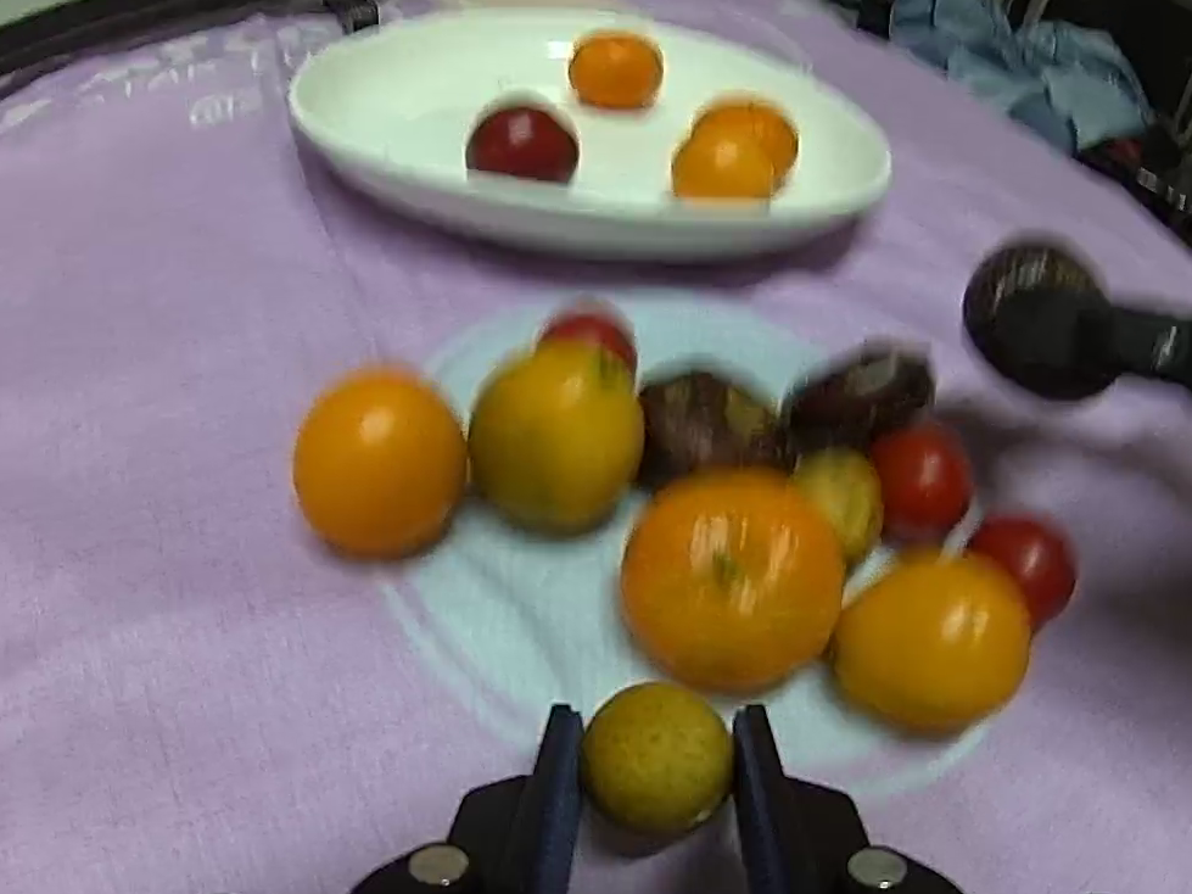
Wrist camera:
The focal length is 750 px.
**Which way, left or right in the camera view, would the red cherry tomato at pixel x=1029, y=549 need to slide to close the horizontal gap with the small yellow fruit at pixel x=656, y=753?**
left

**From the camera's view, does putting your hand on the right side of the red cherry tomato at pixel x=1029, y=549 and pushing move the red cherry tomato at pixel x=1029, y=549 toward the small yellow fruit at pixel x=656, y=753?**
yes

